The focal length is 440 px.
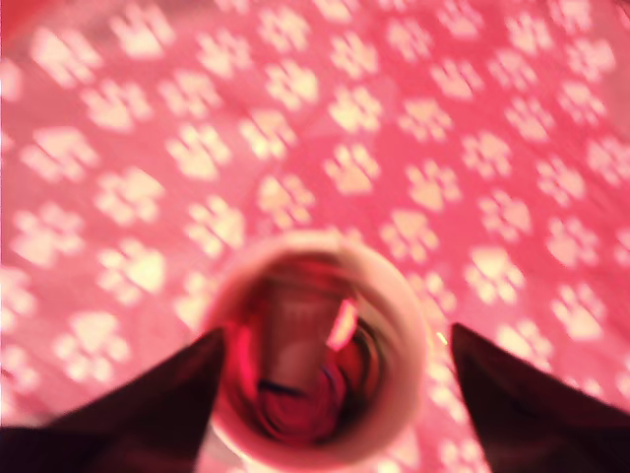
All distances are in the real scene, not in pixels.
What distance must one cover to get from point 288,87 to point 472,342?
0.681 ft

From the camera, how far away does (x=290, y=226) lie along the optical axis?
24.5cm

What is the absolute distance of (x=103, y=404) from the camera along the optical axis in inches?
3.38

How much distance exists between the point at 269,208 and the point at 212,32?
4.75 inches

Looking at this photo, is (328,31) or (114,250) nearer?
(114,250)

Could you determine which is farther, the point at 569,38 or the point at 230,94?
the point at 569,38

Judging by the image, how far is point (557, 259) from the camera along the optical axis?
0.865 ft

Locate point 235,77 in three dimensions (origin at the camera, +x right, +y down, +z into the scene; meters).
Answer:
(-0.050, -0.098, 0.268)

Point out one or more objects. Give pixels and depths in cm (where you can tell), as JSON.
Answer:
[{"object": "coffee capsule", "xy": [300, 346]}, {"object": "cup", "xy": [406, 317], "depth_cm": 16.7}]

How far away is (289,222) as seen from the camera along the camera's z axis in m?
0.246

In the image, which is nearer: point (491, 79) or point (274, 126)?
point (274, 126)

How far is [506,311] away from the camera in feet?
0.815

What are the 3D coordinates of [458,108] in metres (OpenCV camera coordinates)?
(0.090, -0.085, 0.287)

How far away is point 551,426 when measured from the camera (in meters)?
0.077

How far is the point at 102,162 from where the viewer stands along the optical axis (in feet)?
0.786

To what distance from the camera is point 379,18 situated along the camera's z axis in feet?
0.981

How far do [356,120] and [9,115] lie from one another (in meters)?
0.192

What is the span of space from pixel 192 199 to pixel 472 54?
0.210m
